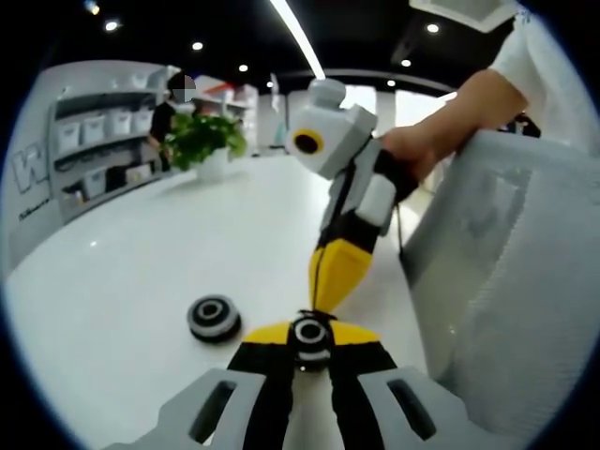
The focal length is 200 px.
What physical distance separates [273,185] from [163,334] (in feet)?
1.762

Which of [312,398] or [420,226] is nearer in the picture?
[312,398]

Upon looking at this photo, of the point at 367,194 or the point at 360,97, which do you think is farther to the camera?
the point at 360,97

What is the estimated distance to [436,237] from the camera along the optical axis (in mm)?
200

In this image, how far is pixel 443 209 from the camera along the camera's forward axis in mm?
196

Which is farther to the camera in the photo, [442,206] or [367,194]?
[442,206]

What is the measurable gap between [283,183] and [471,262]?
56.7 cm

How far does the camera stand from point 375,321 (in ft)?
0.483

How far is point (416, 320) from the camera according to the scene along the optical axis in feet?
0.466

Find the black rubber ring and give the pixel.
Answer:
[311,320]

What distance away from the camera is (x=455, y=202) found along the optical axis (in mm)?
182

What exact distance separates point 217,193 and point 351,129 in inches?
19.52

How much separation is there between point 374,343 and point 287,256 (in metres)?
0.170

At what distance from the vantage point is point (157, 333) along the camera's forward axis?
4.77 inches

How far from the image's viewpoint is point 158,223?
1.126 ft

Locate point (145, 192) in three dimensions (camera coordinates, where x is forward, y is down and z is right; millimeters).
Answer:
(680, -176, -723)

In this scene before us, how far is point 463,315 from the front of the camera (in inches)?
4.84

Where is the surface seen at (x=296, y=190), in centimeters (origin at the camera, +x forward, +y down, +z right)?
(52.8, -10.9, -2.3)
